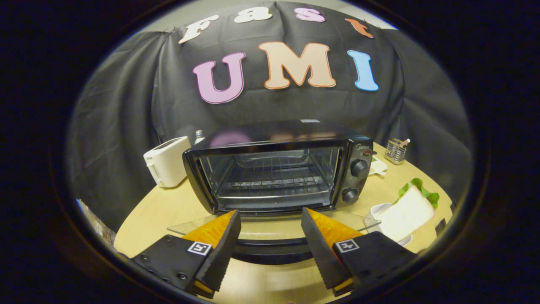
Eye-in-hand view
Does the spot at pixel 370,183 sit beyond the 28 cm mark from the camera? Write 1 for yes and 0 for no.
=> 1
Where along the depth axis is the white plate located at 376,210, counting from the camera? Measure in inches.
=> 8.6 in
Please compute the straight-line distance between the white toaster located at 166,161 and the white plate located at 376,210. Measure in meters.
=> 0.627 m
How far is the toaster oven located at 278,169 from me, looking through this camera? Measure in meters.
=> 0.408 m
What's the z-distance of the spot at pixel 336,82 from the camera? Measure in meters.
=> 0.550 m
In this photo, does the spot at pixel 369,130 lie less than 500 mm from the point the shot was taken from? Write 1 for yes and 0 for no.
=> 0
